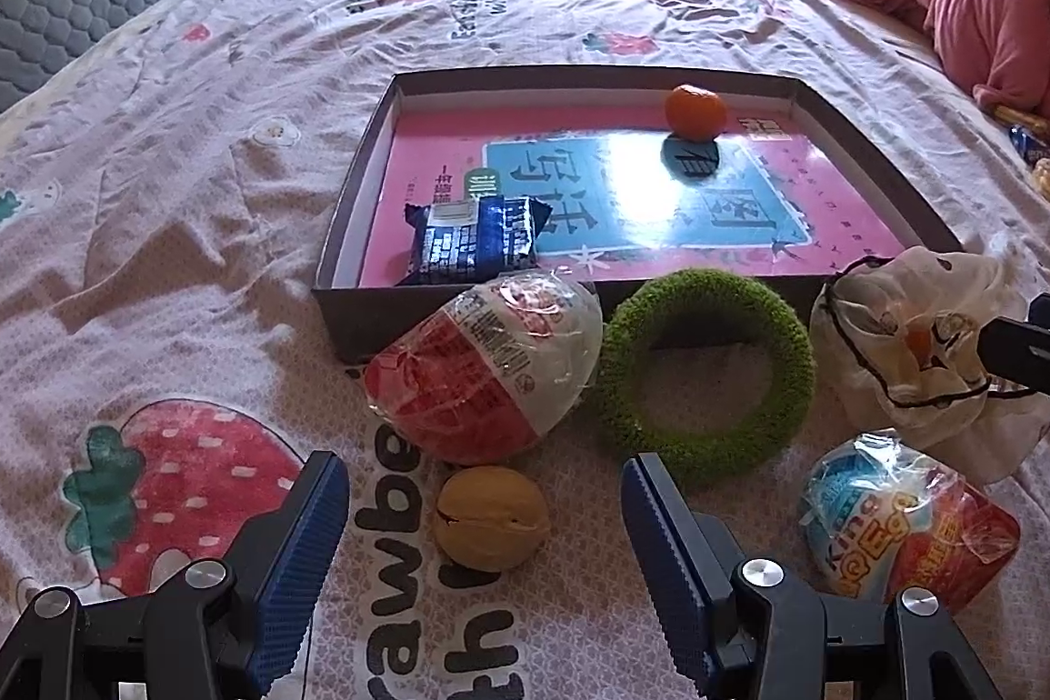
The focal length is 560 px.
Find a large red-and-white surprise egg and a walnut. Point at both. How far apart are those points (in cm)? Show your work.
Large red-and-white surprise egg: at (485, 373), depth: about 15.9 cm
Walnut: at (492, 517), depth: about 15.4 cm
Offset across the image: about 4.2 cm
Depth offset = 15.9 - 15.4 = 0.5 cm
Total distance = sqrt(offset across the image^2 + depth offset^2) = sqrt(4.2^2 + 0.5^2) = 4.2 cm
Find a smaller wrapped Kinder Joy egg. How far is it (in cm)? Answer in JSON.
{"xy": [905, 534], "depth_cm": 11.8}
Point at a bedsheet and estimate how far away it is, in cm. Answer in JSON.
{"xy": [90, 276], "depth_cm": 26.1}
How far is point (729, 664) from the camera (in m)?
0.061
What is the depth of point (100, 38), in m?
0.676
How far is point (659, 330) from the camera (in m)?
0.182
